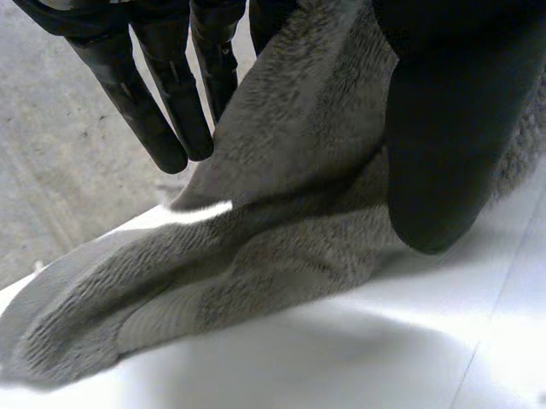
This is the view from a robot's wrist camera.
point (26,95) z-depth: 47.6 centimetres.
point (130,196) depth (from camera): 57.1 centimetres.
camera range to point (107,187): 54.5 centimetres.
